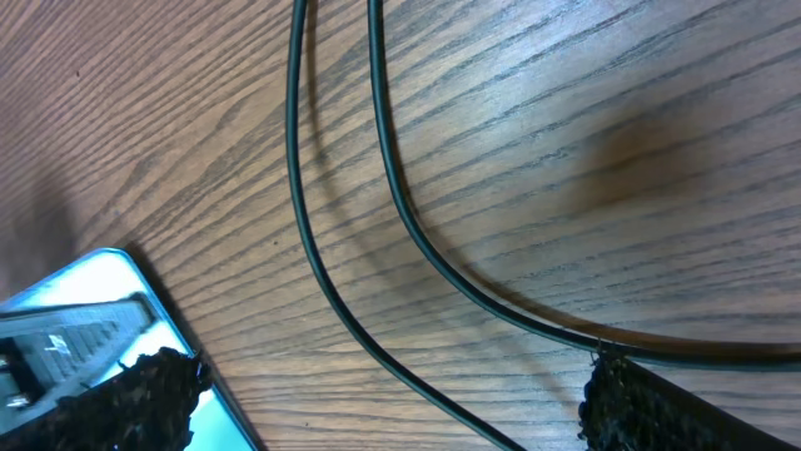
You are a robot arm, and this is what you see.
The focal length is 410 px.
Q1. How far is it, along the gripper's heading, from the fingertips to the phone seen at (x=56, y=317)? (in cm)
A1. Close to 9.5 cm.

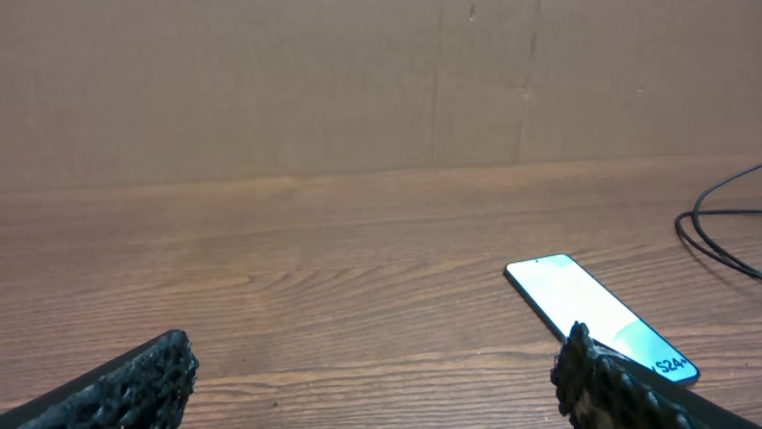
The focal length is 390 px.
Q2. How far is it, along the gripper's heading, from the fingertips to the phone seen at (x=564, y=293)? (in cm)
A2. Close to 21.7 cm.

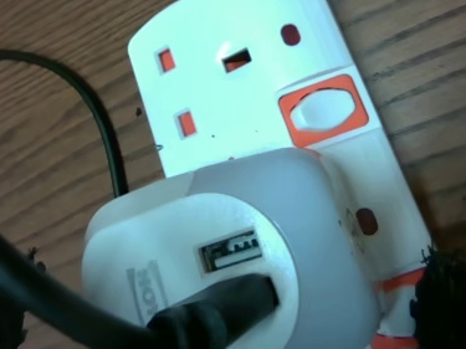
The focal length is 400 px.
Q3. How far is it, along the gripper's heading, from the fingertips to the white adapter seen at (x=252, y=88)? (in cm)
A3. Close to 3.9 cm.

